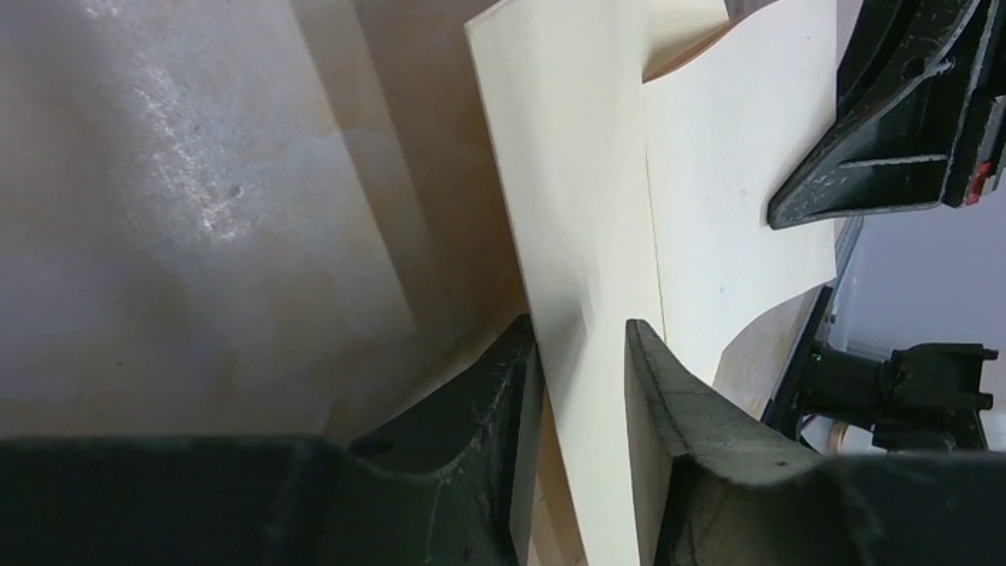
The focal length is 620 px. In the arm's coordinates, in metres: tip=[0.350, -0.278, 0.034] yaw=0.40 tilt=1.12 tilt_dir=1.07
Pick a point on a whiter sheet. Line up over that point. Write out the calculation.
Whiter sheet: pixel (740, 109)
Going straight down, the gripper lands at: (564, 331)
Gap right in the image ≈ 0.112 m
Gap up in the image ≈ 0.049 m
Image right, in the arm's axes = (cos(yaw), sin(yaw)) = (cos(0.40), sin(0.40)) = (0.921, 0.389)
Image up, in the arm's axes = (-sin(yaw), cos(yaw)) = (-0.389, 0.921)
Move = gap right × image right + gap up × image up = 0.112 × (0.921, 0.389) + 0.049 × (-0.389, 0.921) = (0.084, 0.089) m
Goal = tip + move = (0.350, -0.278) + (0.084, 0.089) = (0.434, -0.189) m
Length of the move = √(0.084² + 0.089²) = 0.122 m
Lined up before the move (within 0.02 m)? 0.122 ≥ 0.02, so no
